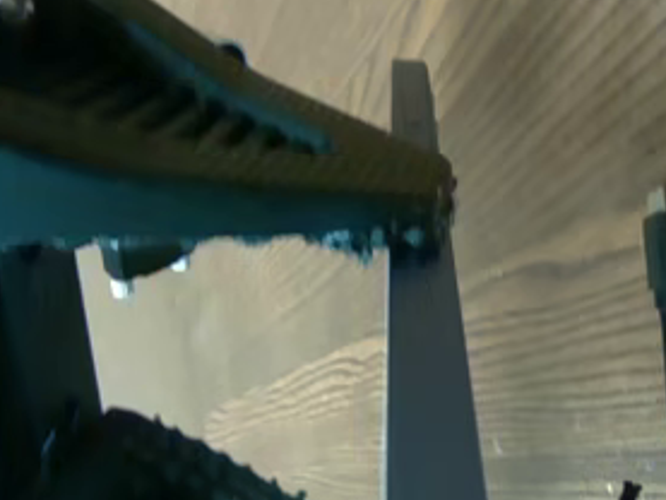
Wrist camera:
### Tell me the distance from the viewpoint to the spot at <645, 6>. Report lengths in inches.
8 inches from the camera.

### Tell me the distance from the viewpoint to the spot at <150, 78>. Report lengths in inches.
4 inches from the camera.

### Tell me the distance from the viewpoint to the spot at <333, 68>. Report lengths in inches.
17 inches from the camera.

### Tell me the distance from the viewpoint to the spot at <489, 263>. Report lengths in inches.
12 inches from the camera.

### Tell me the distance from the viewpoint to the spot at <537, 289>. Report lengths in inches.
10 inches from the camera.

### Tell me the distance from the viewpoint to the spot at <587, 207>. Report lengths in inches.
9 inches from the camera.

